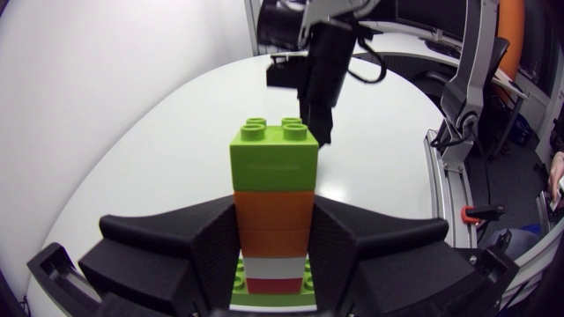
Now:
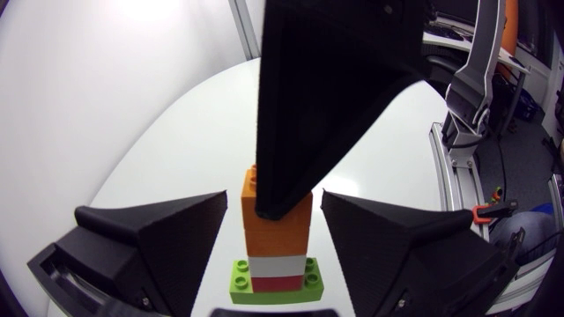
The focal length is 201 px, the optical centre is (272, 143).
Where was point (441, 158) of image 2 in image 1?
[434, 162]
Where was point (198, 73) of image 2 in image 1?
[204, 64]
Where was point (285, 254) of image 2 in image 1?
moved
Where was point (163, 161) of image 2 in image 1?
[164, 143]
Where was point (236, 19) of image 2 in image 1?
[247, 16]
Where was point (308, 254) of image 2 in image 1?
hidden
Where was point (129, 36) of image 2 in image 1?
[142, 19]
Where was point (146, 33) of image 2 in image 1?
[159, 18]
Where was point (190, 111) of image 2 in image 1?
[194, 98]
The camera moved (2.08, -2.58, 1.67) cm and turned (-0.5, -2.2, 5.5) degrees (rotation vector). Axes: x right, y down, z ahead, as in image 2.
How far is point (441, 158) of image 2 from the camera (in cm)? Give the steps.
Same point in image 1: (434, 162)
Lens distortion: too large to triangulate
Depth by eye ≈ 26.6 cm
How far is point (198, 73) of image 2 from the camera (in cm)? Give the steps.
Same point in image 1: (204, 64)
Lens distortion: too large to triangulate
Depth by eye ≈ 89.1 cm
